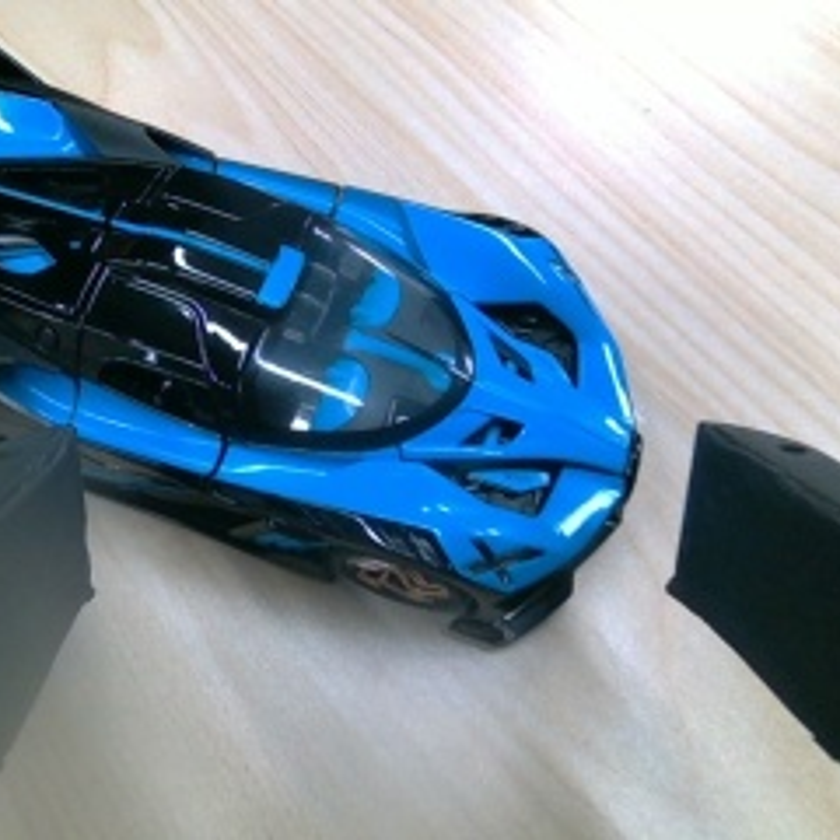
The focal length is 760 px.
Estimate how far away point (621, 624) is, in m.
0.126
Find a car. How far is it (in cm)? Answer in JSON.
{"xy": [323, 358], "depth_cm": 11.3}
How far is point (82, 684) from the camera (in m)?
0.119
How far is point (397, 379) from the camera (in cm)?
11.6
